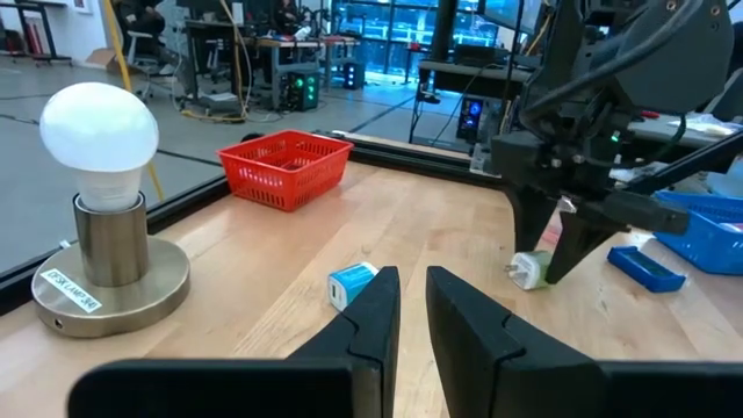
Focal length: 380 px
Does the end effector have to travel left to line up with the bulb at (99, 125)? Yes.
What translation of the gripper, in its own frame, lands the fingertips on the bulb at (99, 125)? Left: 165 millimeters / up: 30 millimeters / forward: 115 millimeters.
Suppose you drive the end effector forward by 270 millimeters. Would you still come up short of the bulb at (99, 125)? No.
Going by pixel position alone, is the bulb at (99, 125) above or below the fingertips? Above.
